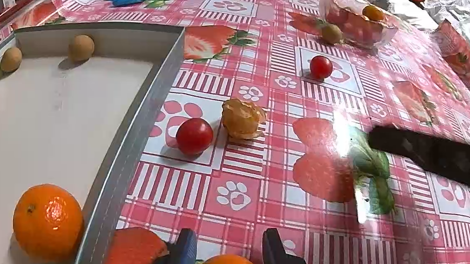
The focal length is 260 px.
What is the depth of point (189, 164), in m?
0.155
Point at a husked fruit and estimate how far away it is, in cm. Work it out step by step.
Location: (242, 119)
Edges: (221, 118), (263, 121)
Size in pixels = √((263 - 221)² + (121 - 118)²) = 42 px
True size ≈ 2.6 cm
Depth = focal length · true size / size in pixels = 260 · 2.6 / 42 = 16.1 cm
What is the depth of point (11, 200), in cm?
11.8
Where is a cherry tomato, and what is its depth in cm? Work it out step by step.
Location: (195, 136)
Edges: (181, 152), (206, 121)
Size in pixels = √((206 - 181)² + (152 - 121)²) = 40 px
True size ≈ 2.4 cm
Depth = focal length · true size / size in pixels = 260 · 2.4 / 40 = 15.6 cm
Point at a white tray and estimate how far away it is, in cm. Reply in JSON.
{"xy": [144, 119], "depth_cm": 14.1}
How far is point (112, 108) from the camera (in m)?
0.168
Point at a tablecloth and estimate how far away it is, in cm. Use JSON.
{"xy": [310, 177], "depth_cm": 16.1}
